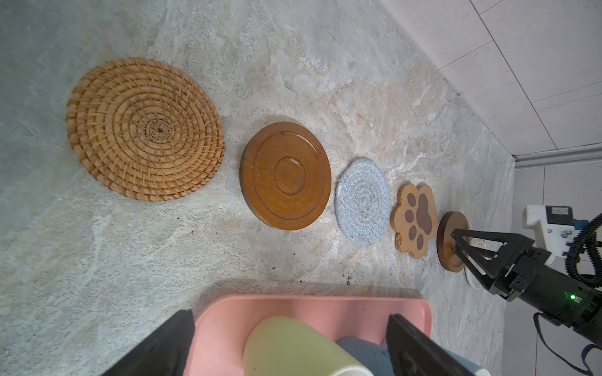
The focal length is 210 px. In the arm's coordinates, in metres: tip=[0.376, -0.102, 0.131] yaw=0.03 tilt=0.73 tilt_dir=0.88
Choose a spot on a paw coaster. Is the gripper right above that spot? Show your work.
Paw coaster: at (412, 220)
Spot straight below the gripper: (222, 263)
Gap right in the image ≈ 0.304 m
Gap up in the image ≈ 0.032 m
Image right, in the arm's axes = (cos(yaw), sin(yaw)) = (cos(0.03), sin(0.03)) = (1.000, 0.030)
Image up, in the arm's axes = (-sin(yaw), cos(yaw)) = (-0.030, 1.000)
Move = gap right · image right + gap up · image up = 0.304 · (1.000, 0.030) + 0.032 · (-0.030, 1.000) = (0.303, 0.041) m
Target = tip + move = (0.376, -0.102) + (0.303, 0.041) = (0.679, -0.061) m
Distance to move = √(0.303² + 0.041²) = 0.306 m
Lined up (within 0.02 m)? 0.306 ≥ 0.02, so no
